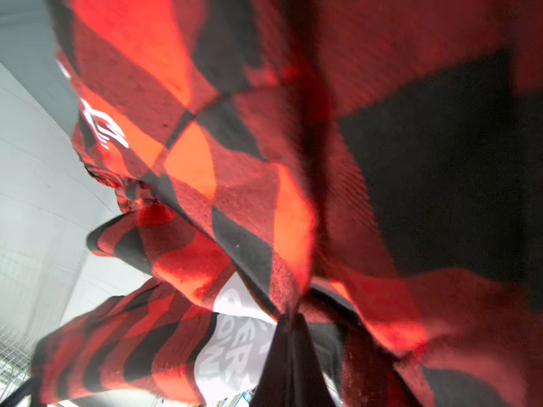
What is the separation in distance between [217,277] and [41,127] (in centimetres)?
73.2

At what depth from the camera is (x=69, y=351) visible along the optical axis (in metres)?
0.29

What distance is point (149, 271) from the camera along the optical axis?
170 mm

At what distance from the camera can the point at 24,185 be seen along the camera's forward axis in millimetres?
592

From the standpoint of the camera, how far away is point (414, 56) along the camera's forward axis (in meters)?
0.04

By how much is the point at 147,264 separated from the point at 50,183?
2.156ft

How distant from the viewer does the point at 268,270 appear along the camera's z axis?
0.338ft

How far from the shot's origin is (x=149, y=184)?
0.17 metres

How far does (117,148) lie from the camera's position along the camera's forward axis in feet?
0.52

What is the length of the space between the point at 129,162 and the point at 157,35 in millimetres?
130

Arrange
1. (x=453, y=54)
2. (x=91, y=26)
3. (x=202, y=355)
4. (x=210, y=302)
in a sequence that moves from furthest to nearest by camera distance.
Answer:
1. (x=202, y=355)
2. (x=210, y=302)
3. (x=91, y=26)
4. (x=453, y=54)

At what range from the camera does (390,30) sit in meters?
0.04

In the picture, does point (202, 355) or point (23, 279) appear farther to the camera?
point (23, 279)

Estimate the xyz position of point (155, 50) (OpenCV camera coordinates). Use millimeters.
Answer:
(-31, -39, 63)

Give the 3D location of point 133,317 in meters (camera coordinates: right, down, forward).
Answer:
(-0.146, 0.114, 0.256)

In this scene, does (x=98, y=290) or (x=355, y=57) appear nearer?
(x=355, y=57)

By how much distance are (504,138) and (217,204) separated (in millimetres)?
94
